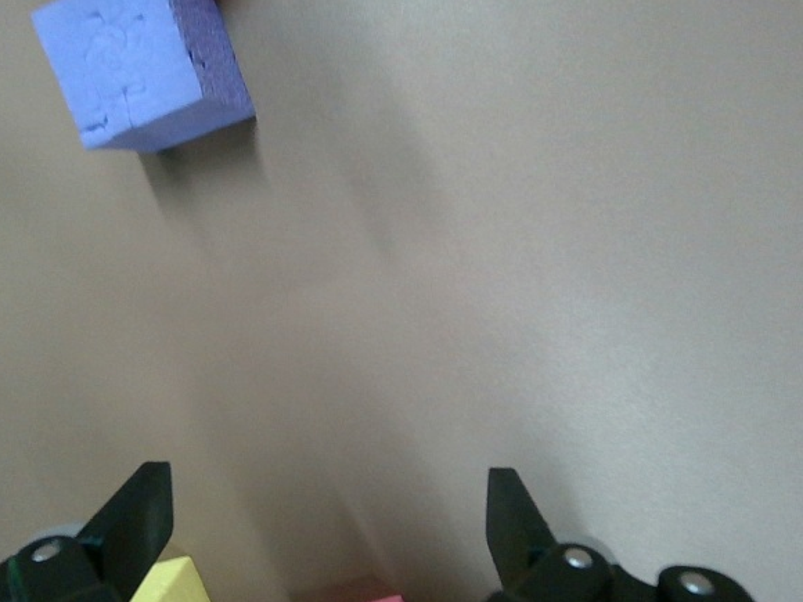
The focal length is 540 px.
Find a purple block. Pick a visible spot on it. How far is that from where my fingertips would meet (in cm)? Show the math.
Where the fingertips would meet: at (330, 495), depth ≈ 16.4 cm
Purple block: at (140, 56), depth ≈ 22.1 cm
Ahead = object depth − fingertip depth = 22.1 − 16.4 = 5.7 cm
Right of the fingertips ≈ -8.3 cm
Down from the fingertips ≈ -16.0 cm
Straight-line distance = √(ahead² + right² + down²) = √(5.7² + (-8.3)² + (-16.0)²) = 18.9 cm
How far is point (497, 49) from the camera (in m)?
0.254
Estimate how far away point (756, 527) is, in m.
0.284
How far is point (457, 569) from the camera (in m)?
0.315
